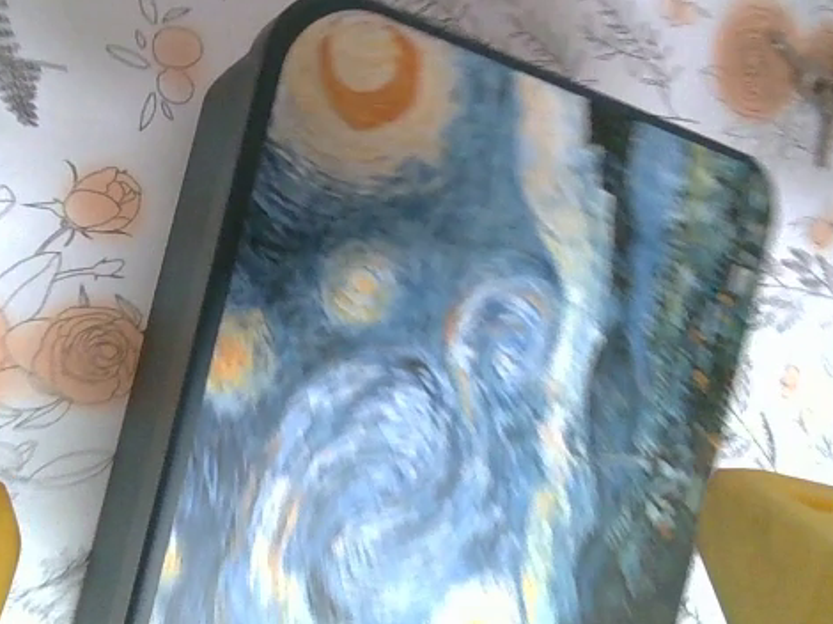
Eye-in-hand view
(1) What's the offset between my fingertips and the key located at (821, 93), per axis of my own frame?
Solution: 188 mm to the right; 10 mm up; 205 mm forward
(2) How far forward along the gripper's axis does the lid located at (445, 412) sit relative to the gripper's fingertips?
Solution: 37 mm
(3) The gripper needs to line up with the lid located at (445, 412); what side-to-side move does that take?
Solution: 17 mm to the right
